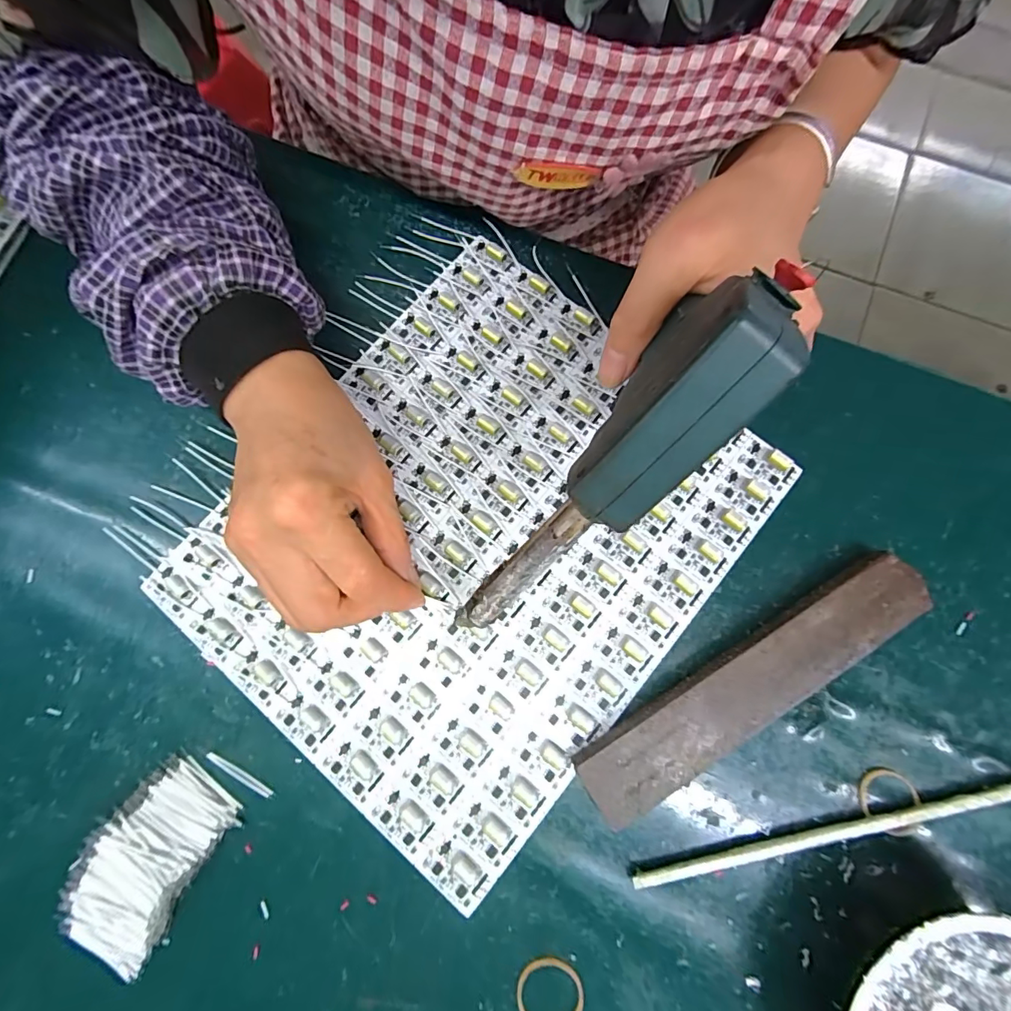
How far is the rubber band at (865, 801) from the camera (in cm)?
22.9
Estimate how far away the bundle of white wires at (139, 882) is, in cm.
22.6
